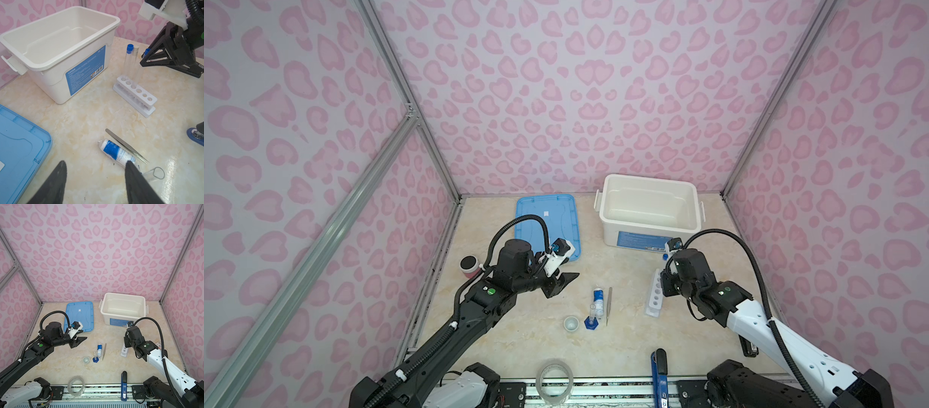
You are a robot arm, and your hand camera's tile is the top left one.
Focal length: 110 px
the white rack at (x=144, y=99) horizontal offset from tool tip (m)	right by 0.15
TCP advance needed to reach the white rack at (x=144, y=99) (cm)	24
